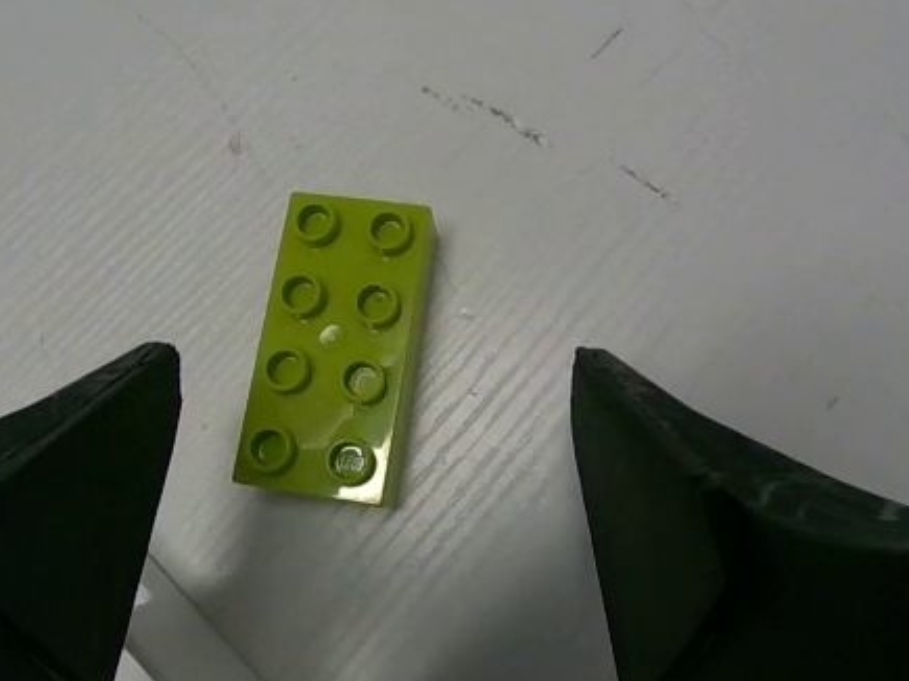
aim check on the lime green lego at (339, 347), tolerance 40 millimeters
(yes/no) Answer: yes
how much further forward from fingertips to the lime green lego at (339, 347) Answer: about 1.3 centimeters
